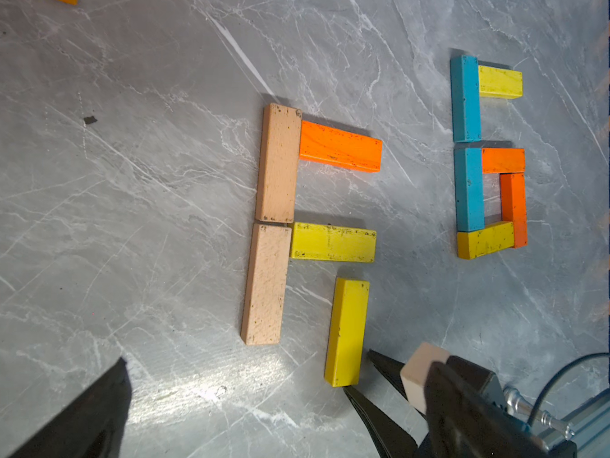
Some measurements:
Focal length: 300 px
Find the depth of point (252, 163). 0.243 m.
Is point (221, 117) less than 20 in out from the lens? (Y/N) Y.
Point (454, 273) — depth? 0.377 m.
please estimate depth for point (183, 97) 0.213 m.
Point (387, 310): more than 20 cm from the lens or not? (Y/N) Y.
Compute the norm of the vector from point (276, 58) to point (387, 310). 0.251 m.
